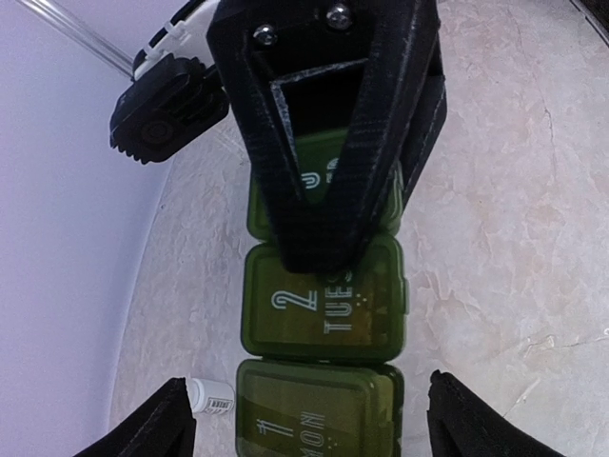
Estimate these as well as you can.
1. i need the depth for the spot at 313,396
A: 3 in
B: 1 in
A
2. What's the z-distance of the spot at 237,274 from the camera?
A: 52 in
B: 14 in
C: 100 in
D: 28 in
B
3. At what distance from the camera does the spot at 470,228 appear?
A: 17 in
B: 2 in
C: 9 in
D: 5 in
C
